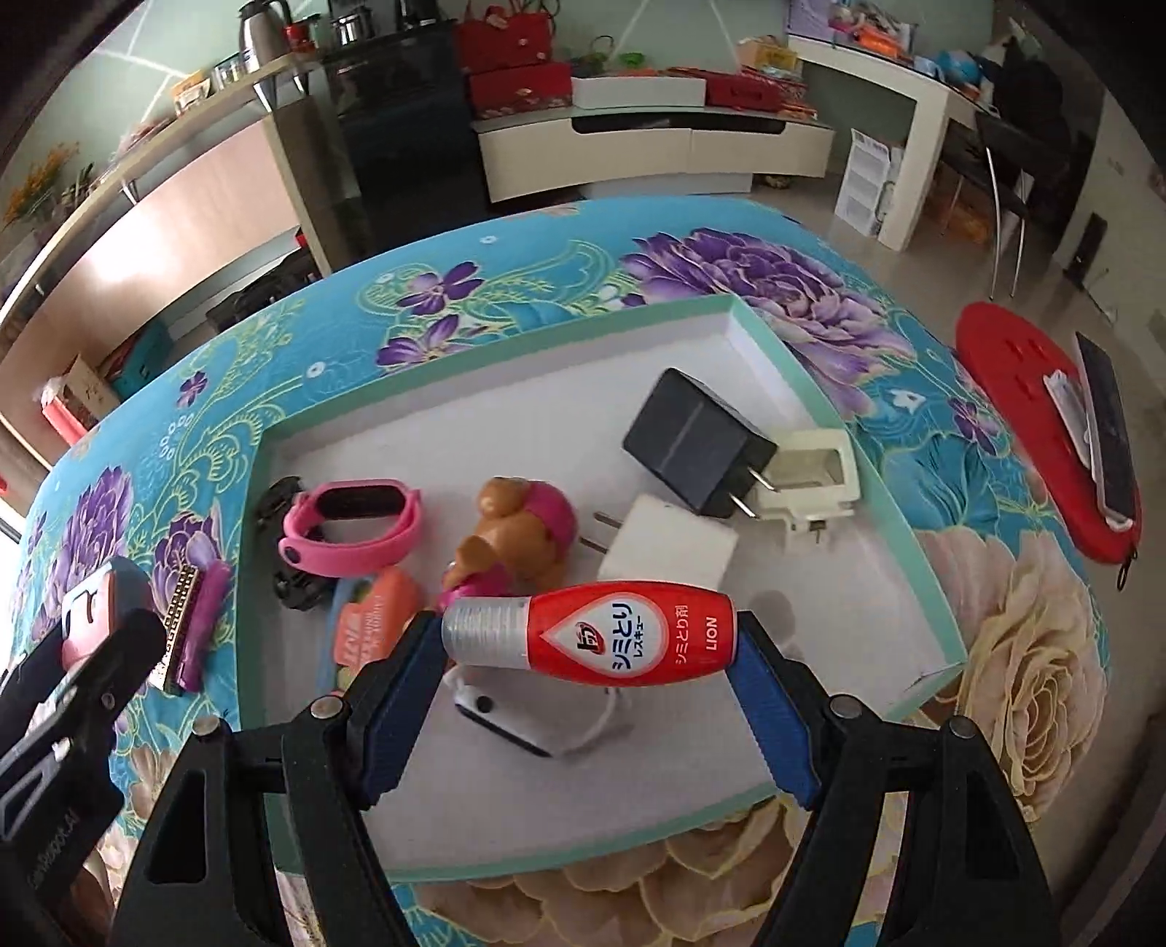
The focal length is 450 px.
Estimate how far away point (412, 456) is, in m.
0.223
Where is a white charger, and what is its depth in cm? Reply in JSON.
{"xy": [670, 547], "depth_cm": 15.9}
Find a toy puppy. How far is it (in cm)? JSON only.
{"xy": [517, 532], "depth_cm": 15.7}
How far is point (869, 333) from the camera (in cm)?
24.8
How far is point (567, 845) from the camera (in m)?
0.132
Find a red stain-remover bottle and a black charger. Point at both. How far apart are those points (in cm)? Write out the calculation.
Red stain-remover bottle: pixel (634, 633), depth: about 9.9 cm
Black charger: pixel (692, 437), depth: about 16.6 cm
Difference in the image plane: about 6.3 cm
Depth difference = 16.6 - 9.9 = 6.7 cm
Total distance = sqrt(difference in the image plane^2 + depth difference^2) = sqrt(6.3^2 + 6.7^2) = 9.2 cm
